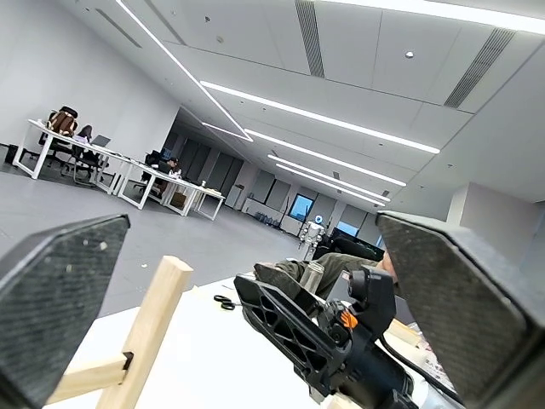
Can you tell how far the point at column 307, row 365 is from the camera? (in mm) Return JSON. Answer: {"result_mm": 197}
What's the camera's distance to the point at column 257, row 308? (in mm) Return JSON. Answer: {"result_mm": 212}
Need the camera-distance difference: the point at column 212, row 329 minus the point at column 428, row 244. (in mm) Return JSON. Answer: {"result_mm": 523}
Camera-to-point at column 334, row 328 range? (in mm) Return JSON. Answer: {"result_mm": 221}
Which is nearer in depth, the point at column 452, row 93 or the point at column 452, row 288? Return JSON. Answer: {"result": "point at column 452, row 288"}
